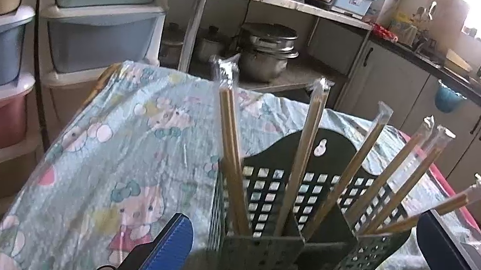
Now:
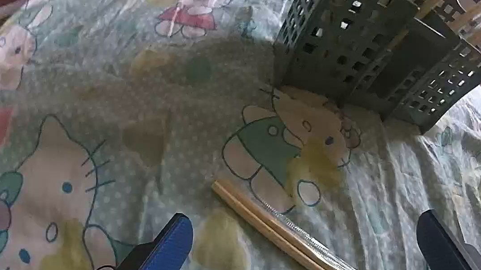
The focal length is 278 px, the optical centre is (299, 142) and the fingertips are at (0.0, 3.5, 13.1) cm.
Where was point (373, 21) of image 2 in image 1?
[270, 254]
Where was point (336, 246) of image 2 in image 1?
out of view
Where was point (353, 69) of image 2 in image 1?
out of view
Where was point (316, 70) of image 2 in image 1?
out of view
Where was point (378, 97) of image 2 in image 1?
out of view
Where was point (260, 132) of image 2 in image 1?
out of view
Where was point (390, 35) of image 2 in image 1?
[288, 259]
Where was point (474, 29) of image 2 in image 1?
[386, 197]
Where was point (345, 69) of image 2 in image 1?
out of view
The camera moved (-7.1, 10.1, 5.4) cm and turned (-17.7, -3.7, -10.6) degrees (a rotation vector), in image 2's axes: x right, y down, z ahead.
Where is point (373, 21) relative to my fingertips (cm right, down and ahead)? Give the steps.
Match in image 1: (270, 254)
Lens distortion: too large to triangulate
Depth ≈ 17.0 cm
Right of the camera ≈ 5.0 cm
Down from the camera ≈ -8.2 cm
Offset = (right, down, depth) - fingertips = (5.0, -8.2, 17.0) - (0.0, 3.5, 13.1) = (5.0, -11.7, 3.9) cm
Between the fingers? no
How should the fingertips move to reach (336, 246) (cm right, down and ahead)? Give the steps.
Match in image 1: out of view, so can't triangulate
Depth ≈ 15.7 cm
Right of the camera ≈ 2.2 cm
Down from the camera ≈ 6.2 cm
Offset = (right, down, depth) - fingertips = (2.2, 6.2, 15.7) - (0.0, 3.5, 13.1) = (2.2, 2.7, 2.6) cm
Between the fingers? no
